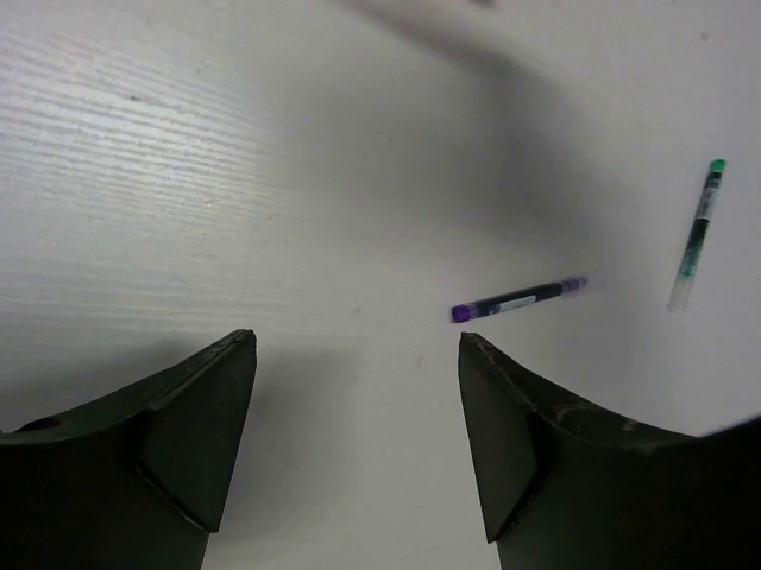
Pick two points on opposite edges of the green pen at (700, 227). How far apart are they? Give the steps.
Actual span ≈ 14.1 cm
Edge pixels: (674, 311), (721, 160)
Span in pixels = sqrt((721 - 674)^2 + (311 - 160)^2) = 158 px
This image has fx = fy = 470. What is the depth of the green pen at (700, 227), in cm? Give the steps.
Depth = focal length * actual span / span in pixels = 470 * 14.1 / 158 = 41.9 cm
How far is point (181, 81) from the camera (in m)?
0.172
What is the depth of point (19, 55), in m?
0.146
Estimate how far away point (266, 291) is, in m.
0.197
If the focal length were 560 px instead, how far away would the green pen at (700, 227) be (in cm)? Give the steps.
Depth = focal length * actual span / span in pixels = 560 * 14.1 / 158 = 50.0 cm
